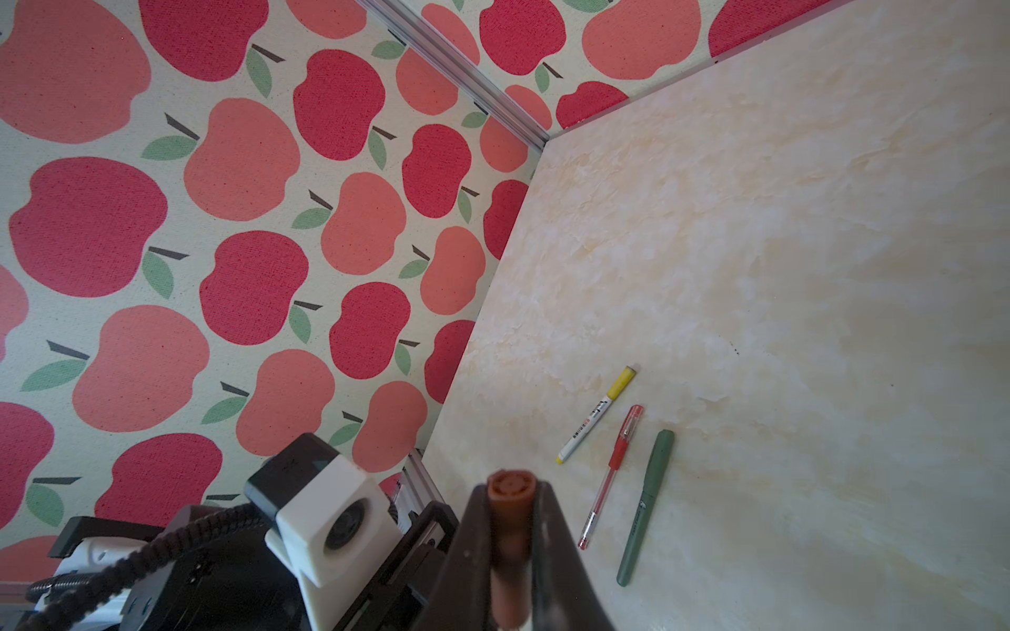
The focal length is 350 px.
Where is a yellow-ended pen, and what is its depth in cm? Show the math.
Pixel: (629, 373)
Edges: (558, 463), (632, 368)
Size in the image = sqrt((632 - 558)**2 + (463 - 368)**2) = 120 px
Real size ~ 14.2 cm
Distance = focal length * real size / size in the image = 350 * 14.2 / 120 = 41.4 cm
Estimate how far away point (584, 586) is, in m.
0.061
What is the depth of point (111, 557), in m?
0.309
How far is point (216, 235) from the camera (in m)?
0.568
